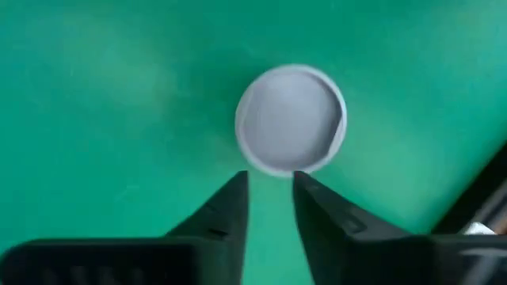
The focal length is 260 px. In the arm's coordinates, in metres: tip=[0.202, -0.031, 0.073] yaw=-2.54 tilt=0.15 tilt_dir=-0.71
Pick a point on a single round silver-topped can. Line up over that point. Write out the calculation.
Single round silver-topped can: pixel (292, 131)
Going straight down, the gripper lands at: (271, 151)
Error right in the image ≈ 0.012 m
Error up in the image ≈ 0.015 m
Image right, in the arm's axes = (cos(yaw), sin(yaw)) = (cos(-2.54), sin(-2.54)) = (-0.824, -0.566)
Image up, in the arm's axes = (-sin(yaw), cos(yaw)) = (0.566, -0.824)
Move = error right · image right + error up · image up = 0.012 · (-0.824, -0.566) + 0.015 · (0.566, -0.824) = (-0.001, -0.019) m
Goal = tip + move = (0.202, -0.031) + (-0.001, -0.019) = (0.201, -0.050) m
Length of the move = √((-0.001)² + (-0.019)²) = 0.019 m
Lined up to begin with (within 0.02 m)? 0.019 < 0.02, so yes
